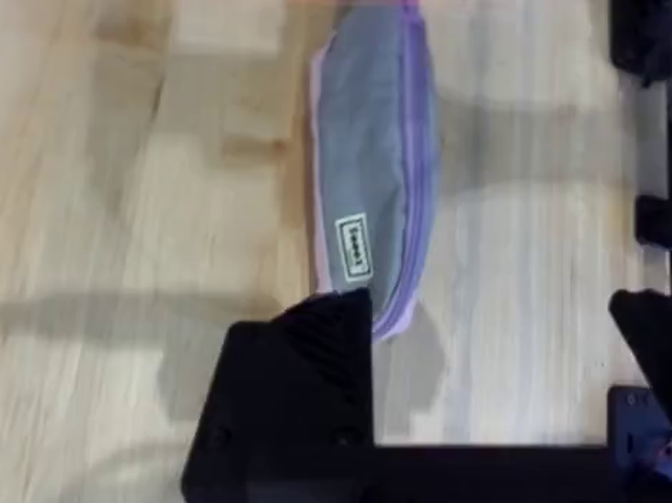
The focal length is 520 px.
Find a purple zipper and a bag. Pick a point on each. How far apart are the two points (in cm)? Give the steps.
Purple zipper: at (414, 29), depth ≈ 32.1 cm
Bag: at (373, 85), depth ≈ 30.7 cm
Offset in the image plane ≈ 4.7 cm
Depth offset = 32.1 − 30.7 = 1.4 cm
Distance = √(offset in the image plane² + depth offset²) = √(4.7² + 1.4²) = 4.9 cm
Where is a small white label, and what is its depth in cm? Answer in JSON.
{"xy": [351, 224], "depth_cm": 31.4}
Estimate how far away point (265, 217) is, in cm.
36.0
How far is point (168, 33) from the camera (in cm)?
35.7
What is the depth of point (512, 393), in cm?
40.5
